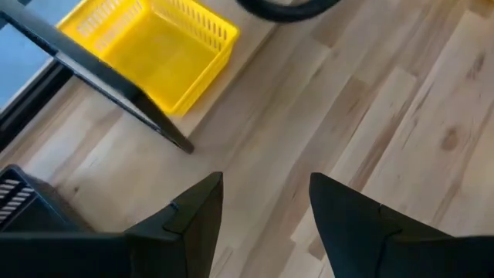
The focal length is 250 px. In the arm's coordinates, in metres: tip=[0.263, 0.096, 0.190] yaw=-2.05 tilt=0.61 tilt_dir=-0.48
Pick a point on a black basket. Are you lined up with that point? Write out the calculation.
Black basket: pixel (35, 209)
Where the gripper would land, going straight down: (258, 200)
Error right in the picture: about -0.254 m
Error up in the picture: about -0.012 m
Picture right, in the arm's axes = (cos(yaw), sin(yaw)) = (cos(-2.05), sin(-2.05)) = (-0.461, -0.887)
Picture up, in the arm's axes = (-sin(yaw), cos(yaw)) = (0.887, -0.461)
Move = error right * picture right + error up * picture up = -0.254 * (-0.461, -0.887) + (-0.012) * (0.887, -0.461) = (0.106, 0.231) m
New position = tip + move = (0.263, 0.096) + (0.106, 0.231) = (0.369, 0.327) m
Length of the move = sqrt(0.106^2 + 0.231^2) = 0.254 m
Lined up (within 0.02 m)? 0.254 >= 0.02, so no
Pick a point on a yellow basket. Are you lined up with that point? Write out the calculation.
Yellow basket: pixel (162, 39)
Where the gripper would land, going straight down: (258, 200)
Error right in the picture: about -0.119 m
Error up in the picture: about 0.197 m
Picture right, in the arm's axes = (cos(yaw), sin(yaw)) = (cos(-2.05), sin(-2.05)) = (-0.461, -0.887)
Picture up, in the arm's axes = (-sin(yaw), cos(yaw)) = (0.887, -0.461)
Move = error right * picture right + error up * picture up = -0.119 * (-0.461, -0.887) + 0.197 * (0.887, -0.461) = (0.230, 0.015) m
New position = tip + move = (0.263, 0.096) + (0.230, 0.015) = (0.493, 0.111) m
Length of the move = sqrt(0.230^2 + 0.015^2) = 0.230 m
Lined up (within 0.02 m)? 0.230 >= 0.02, so no
